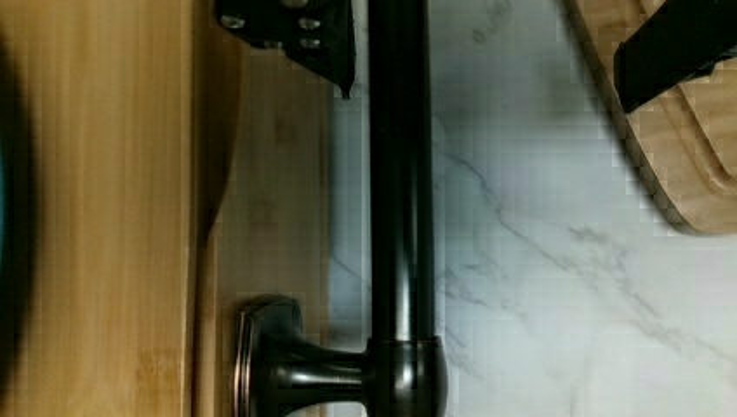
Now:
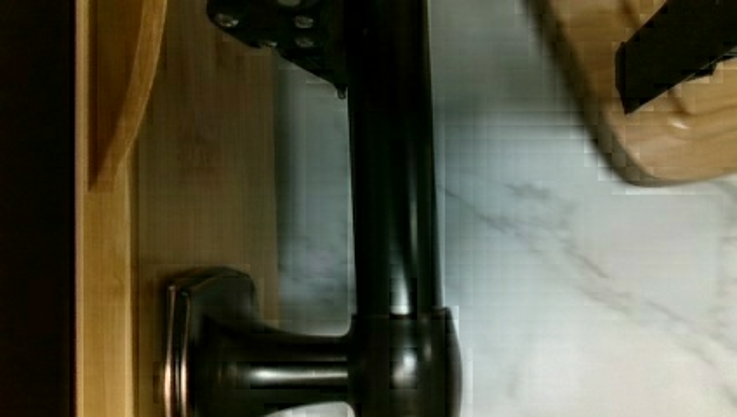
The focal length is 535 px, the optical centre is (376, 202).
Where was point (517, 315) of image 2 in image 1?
[575, 343]
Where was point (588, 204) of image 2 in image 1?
[643, 249]
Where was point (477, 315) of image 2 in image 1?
[540, 341]
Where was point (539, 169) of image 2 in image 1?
[599, 217]
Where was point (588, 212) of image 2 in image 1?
[642, 257]
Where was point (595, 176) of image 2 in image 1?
[649, 225]
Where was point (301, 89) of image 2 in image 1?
hidden
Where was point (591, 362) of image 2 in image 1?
[642, 388]
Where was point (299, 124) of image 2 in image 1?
hidden
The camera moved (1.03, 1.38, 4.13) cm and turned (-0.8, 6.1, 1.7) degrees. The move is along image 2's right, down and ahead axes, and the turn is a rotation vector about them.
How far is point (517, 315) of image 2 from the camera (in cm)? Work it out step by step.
In image 1: (575, 343)
Lens distortion: small
Without the rotation = (575, 343) rotated by (0.8, -6.1, -1.7) degrees = (516, 326)
Disparity in y = 326 - 315 = 11 px
Pixels from centre = 326 - 202 = 124 px
Depth = (focal length * move down - pixels from centre * move ahead) / disparity = (535 * 1.38 - 124 * 4.13) / 11 = (738.3 - 512.12) / 11 = 226.18 / 11 = 20.6 cm
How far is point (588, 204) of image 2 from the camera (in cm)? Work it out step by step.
In image 1: (643, 249)
Lens distortion: small
Without the rotation = (643, 249) rotated by (0.8, -6.1, -1.7) degrees = (576, 233)
Disparity in y = 233 - 204 = 29 px
Pixels from centre = 233 - 202 = 31 px
Depth = (focal length * move down - pixels from centre * move ahead) / disparity = (535 * 1.38 - 31 * 4.13) / 29 = (738.3 - 128.03) / 29 = 610.27 / 29 = 21.0 cm
